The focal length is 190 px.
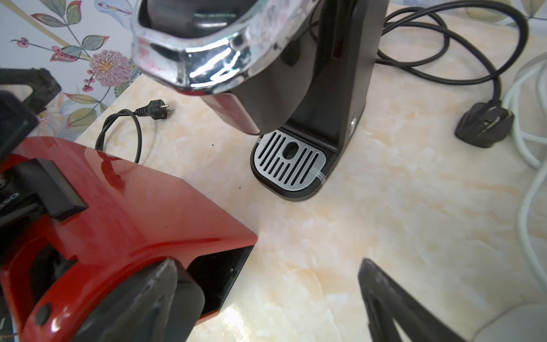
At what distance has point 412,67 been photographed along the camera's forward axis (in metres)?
0.298

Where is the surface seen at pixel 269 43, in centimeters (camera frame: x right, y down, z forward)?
(0.1, -4.2, 7.2)

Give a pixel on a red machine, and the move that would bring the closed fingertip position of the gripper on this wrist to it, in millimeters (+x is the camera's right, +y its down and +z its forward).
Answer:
[118,213], offset (-103, -19, 36)

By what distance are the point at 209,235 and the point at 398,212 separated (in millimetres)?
222

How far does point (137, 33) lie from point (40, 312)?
122mm

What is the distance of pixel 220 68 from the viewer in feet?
0.242

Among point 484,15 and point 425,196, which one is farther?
point 484,15

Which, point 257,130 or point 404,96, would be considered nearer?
point 257,130

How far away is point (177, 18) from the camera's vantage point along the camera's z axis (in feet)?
0.278

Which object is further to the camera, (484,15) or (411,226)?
(484,15)

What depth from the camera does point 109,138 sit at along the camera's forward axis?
0.441 m

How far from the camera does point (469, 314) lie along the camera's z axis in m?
0.188

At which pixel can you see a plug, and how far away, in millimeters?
(485,124), 220 millimeters

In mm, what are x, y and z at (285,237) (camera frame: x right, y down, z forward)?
(25, 92, 259)

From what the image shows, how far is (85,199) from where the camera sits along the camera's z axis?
0.127 meters

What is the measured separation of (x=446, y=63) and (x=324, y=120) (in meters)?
0.228

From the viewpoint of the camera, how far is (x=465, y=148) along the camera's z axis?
23.9cm

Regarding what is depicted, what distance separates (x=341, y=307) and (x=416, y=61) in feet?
1.093

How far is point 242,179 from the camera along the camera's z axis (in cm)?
30.8
